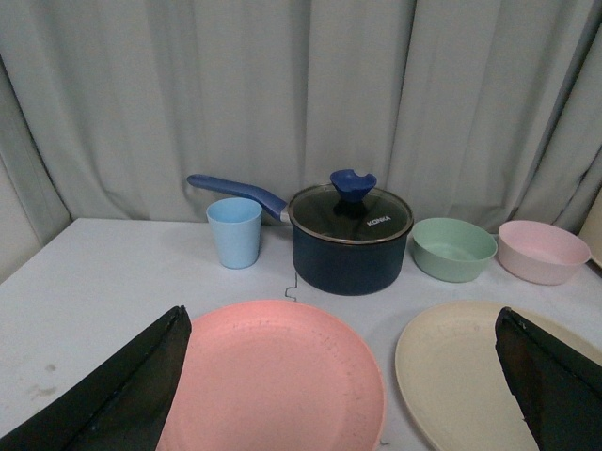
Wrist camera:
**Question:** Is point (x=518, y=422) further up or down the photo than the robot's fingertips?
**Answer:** Down.

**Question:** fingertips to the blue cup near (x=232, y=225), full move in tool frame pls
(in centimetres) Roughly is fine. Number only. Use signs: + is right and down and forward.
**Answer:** (-10, 17, 36)

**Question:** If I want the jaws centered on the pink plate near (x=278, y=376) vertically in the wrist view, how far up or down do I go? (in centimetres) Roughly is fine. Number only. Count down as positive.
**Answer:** 25

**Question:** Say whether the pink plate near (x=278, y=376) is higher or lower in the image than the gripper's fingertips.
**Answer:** Lower.

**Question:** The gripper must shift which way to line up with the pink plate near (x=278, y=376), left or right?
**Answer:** left

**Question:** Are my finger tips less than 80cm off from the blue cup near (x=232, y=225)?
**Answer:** Yes.

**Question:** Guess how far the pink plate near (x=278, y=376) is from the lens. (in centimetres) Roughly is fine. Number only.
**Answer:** 39

